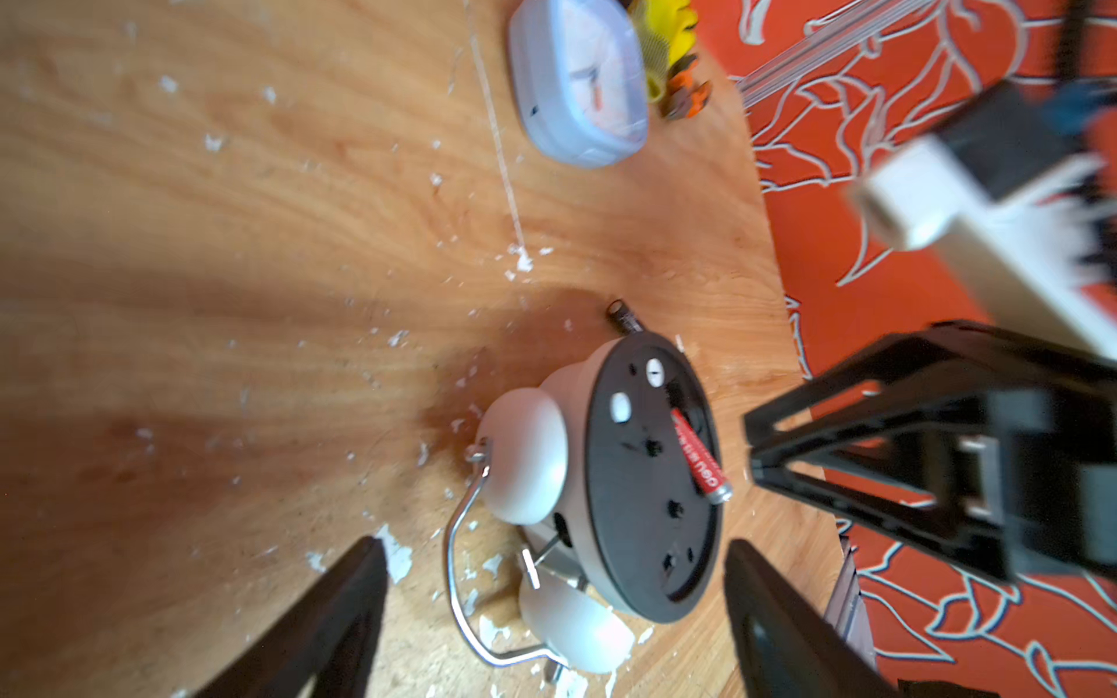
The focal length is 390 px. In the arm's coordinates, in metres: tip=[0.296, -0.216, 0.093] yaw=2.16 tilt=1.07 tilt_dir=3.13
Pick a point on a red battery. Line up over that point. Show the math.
Red battery: at (707, 473)
Spot straight below the gripper: (416, 534)
Offset right in the image ≈ 0.125 m
Offset up in the image ≈ 0.021 m
Image right, in the arm's axes = (cos(yaw), sin(yaw)) = (cos(2.16), sin(2.16)) = (-0.556, 0.831)
Image up, in the arm's axes = (-sin(yaw), cos(yaw)) = (-0.831, -0.556)
Move = offset right · image right + offset up · image up = 0.125 · (-0.556, 0.831) + 0.021 · (-0.831, -0.556) = (-0.087, 0.092) m
Target = tip + move = (0.296, -0.216) + (-0.087, 0.092) = (0.209, -0.124) m
Length of the move = √((-0.087)² + 0.092²) = 0.127 m
Lined up already (within 0.02 m)? 0.127 ≥ 0.02, so no
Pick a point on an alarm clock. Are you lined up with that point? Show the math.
Alarm clock: at (572, 39)
Spot straight below the gripper: (416, 534)
Offset right in the image ≈ 0.041 m
Offset up in the image ≈ 0.241 m
Image right, in the arm's axes = (cos(yaw), sin(yaw)) = (cos(2.16), sin(2.16)) = (-0.556, 0.831)
Image up, in the arm's axes = (-sin(yaw), cos(yaw)) = (-0.831, -0.556)
Move = offset right · image right + offset up · image up = 0.041 · (-0.556, 0.831) + 0.241 · (-0.831, -0.556) = (-0.223, -0.100) m
Target = tip + move = (0.296, -0.216) + (-0.223, -0.100) = (0.073, -0.316) m
Length of the move = √((-0.223)² + (-0.100)²) = 0.244 m
Lined up (within 0.02 m)? 0.244 ≥ 0.02, so no
